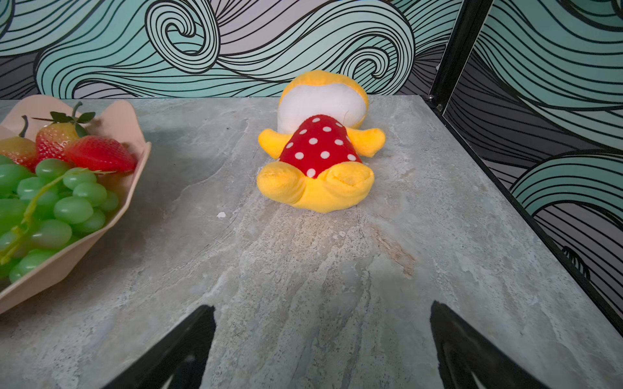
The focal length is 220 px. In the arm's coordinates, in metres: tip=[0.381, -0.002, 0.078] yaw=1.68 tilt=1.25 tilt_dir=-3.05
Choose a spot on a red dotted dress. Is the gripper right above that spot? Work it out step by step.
Red dotted dress: at (319, 147)
Spot straight below the gripper: (312, 355)
Gap right in the picture ≈ 0.001 m
Gap up in the picture ≈ 0.137 m
Picture right, in the arm's axes = (cos(yaw), sin(yaw)) = (cos(1.68), sin(1.68)) = (-0.109, 0.994)
Picture up, in the arm's axes = (-sin(yaw), cos(yaw)) = (-0.994, -0.109)
Move = gap right · picture right + gap up · picture up = 0.001 · (-0.109, 0.994) + 0.137 · (-0.994, -0.109) = (-0.136, -0.014) m
Goal = tip + move = (0.381, -0.002) + (-0.136, -0.014) = (0.245, -0.016) m
Length of the move = √((-0.136)² + (-0.014)²) = 0.137 m
Lined up (within 0.02 m)? 0.137 ≥ 0.02, so no
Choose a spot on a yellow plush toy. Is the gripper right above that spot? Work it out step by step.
Yellow plush toy: at (319, 177)
Spot straight below the gripper: (312, 355)
Gap right in the picture ≈ 0.002 m
Gap up in the picture ≈ 0.109 m
Picture right, in the arm's axes = (cos(yaw), sin(yaw)) = (cos(1.68), sin(1.68)) = (-0.109, 0.994)
Picture up, in the arm's axes = (-sin(yaw), cos(yaw)) = (-0.994, -0.109)
Move = gap right · picture right + gap up · picture up = 0.002 · (-0.109, 0.994) + 0.109 · (-0.994, -0.109) = (-0.109, -0.010) m
Goal = tip + move = (0.381, -0.002) + (-0.109, -0.010) = (0.272, -0.012) m
Length of the move = √((-0.109)² + (-0.010)²) = 0.109 m
Lined up (within 0.02 m)? 0.109 ≥ 0.02, so no
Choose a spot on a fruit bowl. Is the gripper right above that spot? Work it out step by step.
Fruit bowl: at (115, 124)
Spot straight below the gripper: (312, 355)
Gap right in the picture ≈ -0.203 m
Gap up in the picture ≈ 0.169 m
Picture right, in the arm's axes = (cos(yaw), sin(yaw)) = (cos(1.68), sin(1.68)) = (-0.109, 0.994)
Picture up, in the arm's axes = (-sin(yaw), cos(yaw)) = (-0.994, -0.109)
Move = gap right · picture right + gap up · picture up = -0.203 · (-0.109, 0.994) + 0.169 · (-0.994, -0.109) = (-0.146, -0.220) m
Goal = tip + move = (0.381, -0.002) + (-0.146, -0.220) = (0.235, -0.222) m
Length of the move = √((-0.146)² + (-0.220)²) = 0.264 m
Lined up (within 0.02 m)? 0.264 ≥ 0.02, so no
